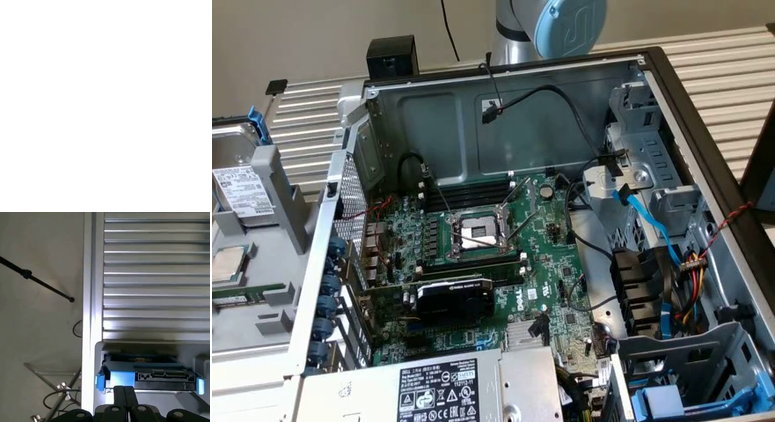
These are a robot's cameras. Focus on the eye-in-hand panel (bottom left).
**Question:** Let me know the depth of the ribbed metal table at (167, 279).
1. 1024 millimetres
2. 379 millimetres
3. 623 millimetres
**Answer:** 2

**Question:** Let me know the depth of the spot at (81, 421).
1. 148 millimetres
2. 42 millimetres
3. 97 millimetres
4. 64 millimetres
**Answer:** 3

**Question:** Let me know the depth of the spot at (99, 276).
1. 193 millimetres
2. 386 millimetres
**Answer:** 2

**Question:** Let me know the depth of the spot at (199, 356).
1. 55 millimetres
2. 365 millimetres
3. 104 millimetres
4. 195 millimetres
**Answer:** 2

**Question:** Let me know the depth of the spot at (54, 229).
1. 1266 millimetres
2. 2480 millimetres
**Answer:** 1

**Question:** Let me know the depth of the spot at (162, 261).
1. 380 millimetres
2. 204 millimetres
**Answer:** 1

